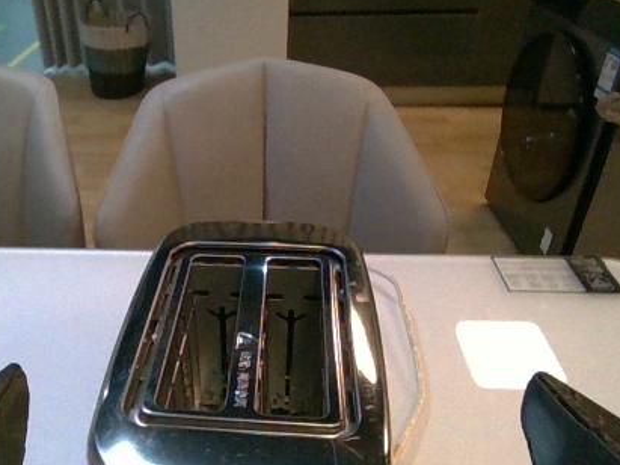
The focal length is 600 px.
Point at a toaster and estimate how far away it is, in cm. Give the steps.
Pixel: (240, 459)
Edge pixels: (94, 415), (388, 415)
Apparent span = 388 − 94 = 294 px
Physical span ≈ 15.2 cm
Depth = focal length × physical span / apparent span = 600 × 15.2 / 294 = 31.0 cm
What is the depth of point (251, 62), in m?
0.921
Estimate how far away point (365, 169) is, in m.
0.890
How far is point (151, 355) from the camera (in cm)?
34.8
